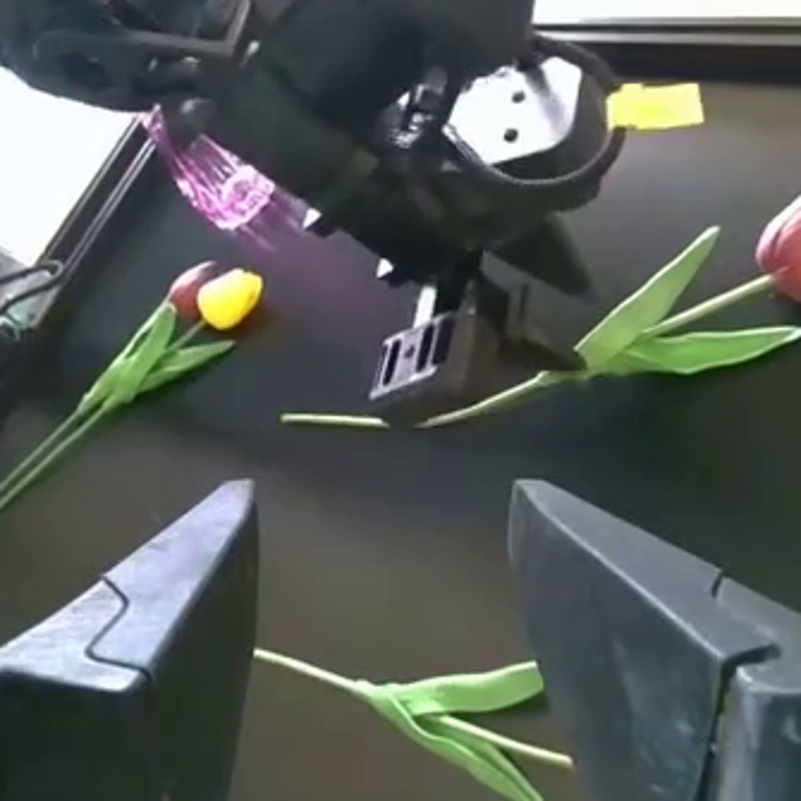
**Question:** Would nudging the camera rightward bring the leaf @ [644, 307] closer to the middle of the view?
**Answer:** yes

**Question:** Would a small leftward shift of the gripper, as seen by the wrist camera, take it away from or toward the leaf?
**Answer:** away from

